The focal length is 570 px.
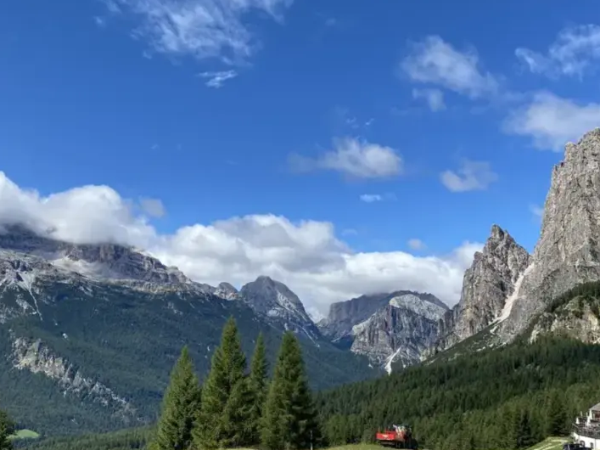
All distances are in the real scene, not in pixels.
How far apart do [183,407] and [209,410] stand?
4566 millimetres

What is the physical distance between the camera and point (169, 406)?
5862 centimetres

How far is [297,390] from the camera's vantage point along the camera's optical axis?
55.7 meters

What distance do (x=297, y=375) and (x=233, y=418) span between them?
7245 mm

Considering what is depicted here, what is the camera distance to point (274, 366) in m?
58.5

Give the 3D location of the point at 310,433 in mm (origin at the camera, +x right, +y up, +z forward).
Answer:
(1037, -20786, 56498)

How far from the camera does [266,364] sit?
64471 mm

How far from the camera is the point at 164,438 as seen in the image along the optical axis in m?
57.7

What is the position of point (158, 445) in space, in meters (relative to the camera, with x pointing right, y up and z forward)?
(-14.44, -22.51, 58.41)

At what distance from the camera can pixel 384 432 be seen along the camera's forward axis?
69.8 m

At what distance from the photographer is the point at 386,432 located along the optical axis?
68441 mm

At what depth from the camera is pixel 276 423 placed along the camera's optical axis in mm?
54317

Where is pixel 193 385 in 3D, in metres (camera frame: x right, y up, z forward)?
(-11.01, -16.54, 59.00)

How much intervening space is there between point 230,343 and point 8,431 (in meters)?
20.5

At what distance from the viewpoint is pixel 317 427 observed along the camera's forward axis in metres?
58.5
